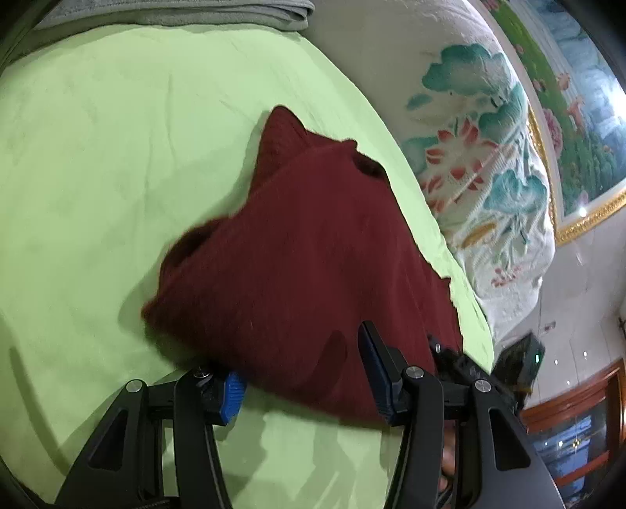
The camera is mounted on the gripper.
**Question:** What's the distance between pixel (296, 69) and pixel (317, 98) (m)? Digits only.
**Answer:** 0.052

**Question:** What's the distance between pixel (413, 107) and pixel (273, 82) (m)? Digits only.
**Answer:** 0.301

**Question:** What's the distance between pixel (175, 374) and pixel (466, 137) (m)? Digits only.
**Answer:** 0.554

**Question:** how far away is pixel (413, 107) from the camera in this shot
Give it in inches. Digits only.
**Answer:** 14.2

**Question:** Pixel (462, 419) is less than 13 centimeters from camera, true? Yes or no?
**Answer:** Yes

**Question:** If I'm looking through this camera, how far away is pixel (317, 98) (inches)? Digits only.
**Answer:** 10.1

